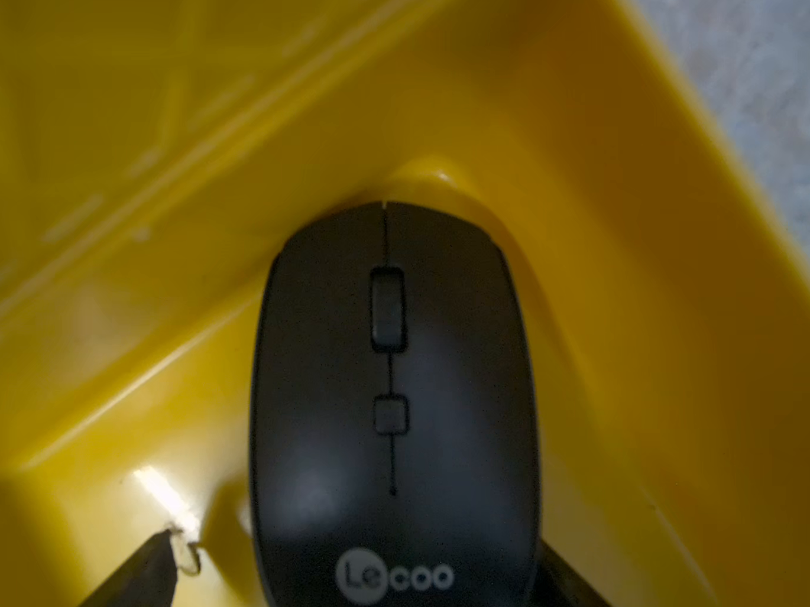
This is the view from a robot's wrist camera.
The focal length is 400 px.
Prompt: In your own frame, how far and which ways do you need to move to touch the black mouse @ (392, 441)?
A. right 0.6 cm; down 3.4 cm; back 0.1 cm
B. right 0.6 cm; up 3.4 cm; back 0.1 cm
Response: B. right 0.6 cm; up 3.4 cm; back 0.1 cm

